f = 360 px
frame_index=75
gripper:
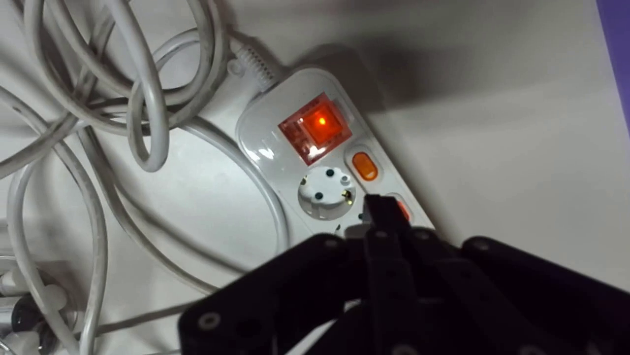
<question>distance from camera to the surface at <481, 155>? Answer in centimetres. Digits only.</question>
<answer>27.9</answer>
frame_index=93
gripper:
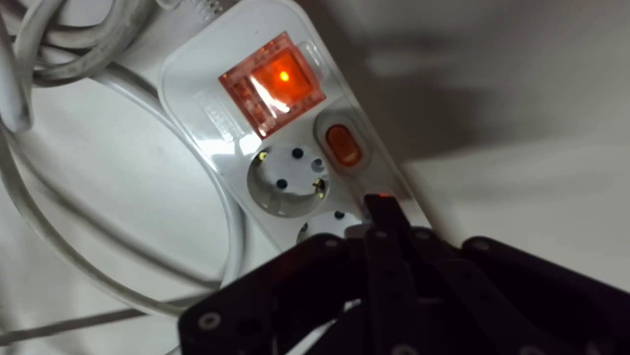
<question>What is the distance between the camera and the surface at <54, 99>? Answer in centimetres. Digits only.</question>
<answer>19.3</answer>
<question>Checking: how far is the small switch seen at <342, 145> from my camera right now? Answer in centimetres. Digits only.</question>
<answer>16.8</answer>
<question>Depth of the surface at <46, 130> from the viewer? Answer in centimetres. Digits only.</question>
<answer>19.9</answer>
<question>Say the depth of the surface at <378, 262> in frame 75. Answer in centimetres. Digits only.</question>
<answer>10.4</answer>
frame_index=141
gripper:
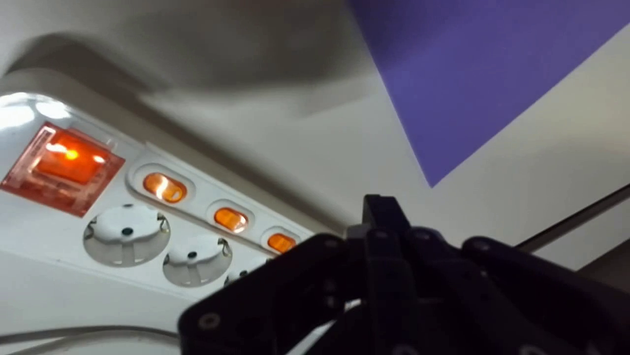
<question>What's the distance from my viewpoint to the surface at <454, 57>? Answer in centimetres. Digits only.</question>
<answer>27.0</answer>
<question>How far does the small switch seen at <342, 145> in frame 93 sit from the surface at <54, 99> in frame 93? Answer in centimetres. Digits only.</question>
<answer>15.6</answer>
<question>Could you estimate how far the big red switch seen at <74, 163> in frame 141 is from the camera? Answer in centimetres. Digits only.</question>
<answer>16.1</answer>
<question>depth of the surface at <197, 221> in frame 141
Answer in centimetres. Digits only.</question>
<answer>21.0</answer>
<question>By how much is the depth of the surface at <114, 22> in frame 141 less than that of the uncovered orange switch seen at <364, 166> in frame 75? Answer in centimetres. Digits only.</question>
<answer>6.8</answer>
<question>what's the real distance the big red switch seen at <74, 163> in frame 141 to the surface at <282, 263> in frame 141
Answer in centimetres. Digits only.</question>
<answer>11.6</answer>
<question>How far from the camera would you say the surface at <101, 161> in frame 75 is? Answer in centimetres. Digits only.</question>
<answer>26.0</answer>
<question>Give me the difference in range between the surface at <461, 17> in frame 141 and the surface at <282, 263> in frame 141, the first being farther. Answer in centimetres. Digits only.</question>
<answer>14.7</answer>
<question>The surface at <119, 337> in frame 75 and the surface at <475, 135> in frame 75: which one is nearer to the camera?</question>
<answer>surface at <475, 135> in frame 75</answer>
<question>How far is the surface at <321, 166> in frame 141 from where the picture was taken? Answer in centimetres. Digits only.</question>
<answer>26.6</answer>
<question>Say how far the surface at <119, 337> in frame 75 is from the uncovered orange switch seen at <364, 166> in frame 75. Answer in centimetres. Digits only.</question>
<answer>26.4</answer>
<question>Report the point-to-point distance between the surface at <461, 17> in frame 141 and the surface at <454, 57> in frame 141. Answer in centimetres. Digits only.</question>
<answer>2.7</answer>
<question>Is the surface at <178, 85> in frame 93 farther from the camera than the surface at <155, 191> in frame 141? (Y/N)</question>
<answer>N</answer>
